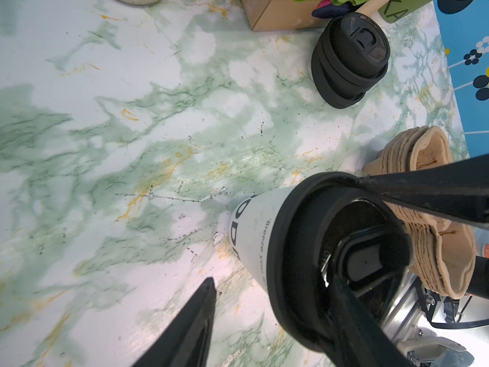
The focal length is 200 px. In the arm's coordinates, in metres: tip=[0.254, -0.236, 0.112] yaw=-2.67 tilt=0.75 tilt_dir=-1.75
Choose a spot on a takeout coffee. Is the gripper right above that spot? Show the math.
Takeout coffee: pixel (260, 242)
Spot straight below the gripper: (269, 288)
Gap right in the picture ≈ 0.003 m
Gap up in the picture ≈ 0.017 m
Picture right, in the arm's axes = (cos(yaw), sin(yaw)) = (cos(-2.67), sin(-2.67)) = (-0.891, -0.454)
Picture up, in the arm's axes = (-sin(yaw), cos(yaw)) = (0.454, -0.891)
Move = gap right × picture right + gap up × picture up = 0.003 × (-0.891, -0.454) + 0.017 × (0.454, -0.891) = (0.005, -0.017) m
Goal = tip + move = (0.254, -0.236) + (0.005, -0.017) = (0.259, -0.253) m
Distance to move = √(0.005² + (-0.017)²) = 0.018 m
Lined up (within 0.02 m)? 0.018 < 0.02, so yes
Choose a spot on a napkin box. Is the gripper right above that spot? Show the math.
Napkin box: pixel (279, 15)
Spot straight below the gripper: (269, 288)
Gap right in the picture ≈ 0.058 m
Gap up in the picture ≈ 0.212 m
Picture right, in the arm's axes = (cos(yaw), sin(yaw)) = (cos(-2.67), sin(-2.67)) = (-0.891, -0.454)
Picture up, in the arm's axes = (-sin(yaw), cos(yaw)) = (0.454, -0.891)
Move = gap right × picture right + gap up × picture up = 0.058 × (-0.891, -0.454) + 0.212 × (0.454, -0.891) = (0.045, -0.215) m
Goal = tip + move = (0.254, -0.236) + (0.045, -0.215) = (0.299, -0.451) m
Distance to move = √(0.045² + (-0.215)²) = 0.220 m
Lined up (within 0.02 m)? 0.220 ≥ 0.02, so no
